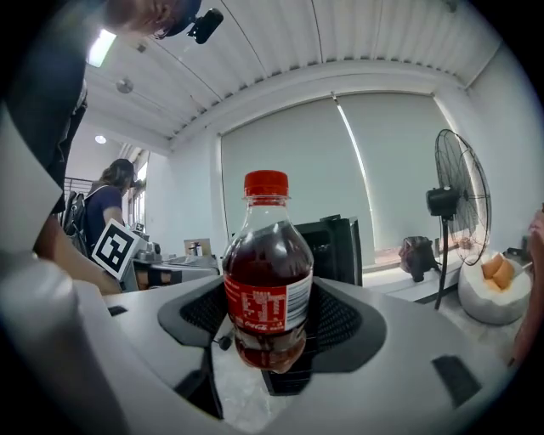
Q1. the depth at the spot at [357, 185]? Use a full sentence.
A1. The image puts the spot at [357, 185] at a depth of 117cm.

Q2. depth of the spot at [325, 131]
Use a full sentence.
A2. Relative to the camera, the spot at [325, 131] sits at a depth of 127cm.

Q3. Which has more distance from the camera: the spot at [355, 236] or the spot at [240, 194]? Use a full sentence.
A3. Of the two, the spot at [240, 194] and the spot at [355, 236], the farther is the spot at [240, 194].

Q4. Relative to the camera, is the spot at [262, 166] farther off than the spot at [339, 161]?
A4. Yes.

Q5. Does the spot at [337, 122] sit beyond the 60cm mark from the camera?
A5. Yes.

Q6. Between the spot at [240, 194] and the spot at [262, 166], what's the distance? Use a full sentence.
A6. In the real scene, the spot at [240, 194] and the spot at [262, 166] are separated by 45cm, point to point.

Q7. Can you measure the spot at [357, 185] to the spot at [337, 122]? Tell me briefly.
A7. Straight-line distance, the spot at [357, 185] to the spot at [337, 122]: 79cm.

